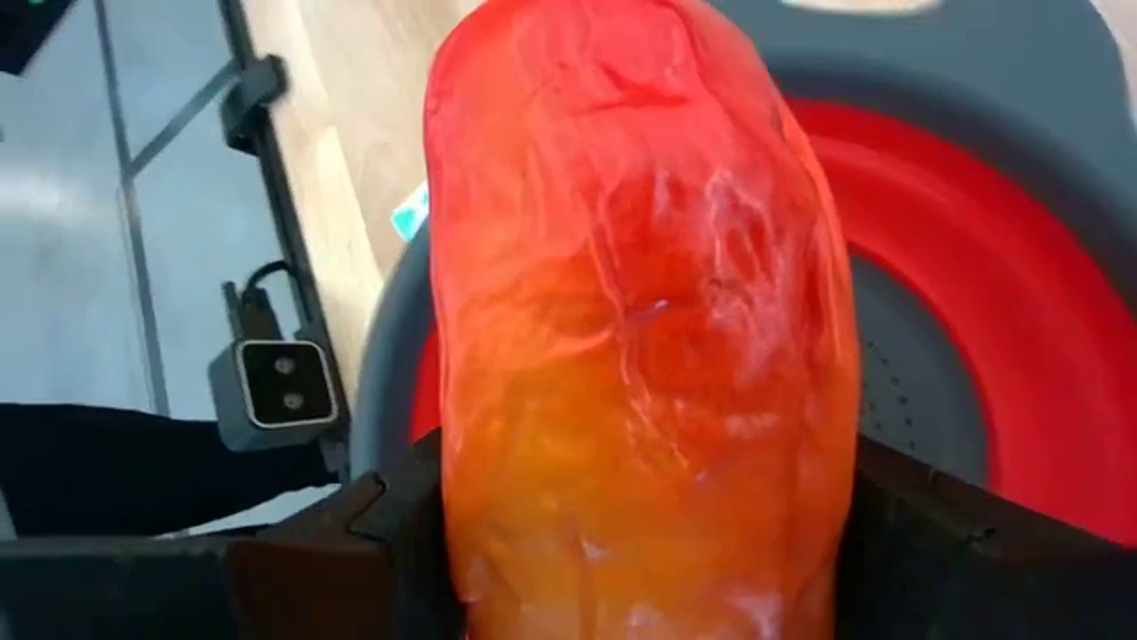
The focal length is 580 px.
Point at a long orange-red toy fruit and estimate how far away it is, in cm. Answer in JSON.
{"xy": [642, 274], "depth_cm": 6.4}
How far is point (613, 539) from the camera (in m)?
0.06
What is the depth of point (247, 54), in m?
0.37
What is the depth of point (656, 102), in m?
0.07
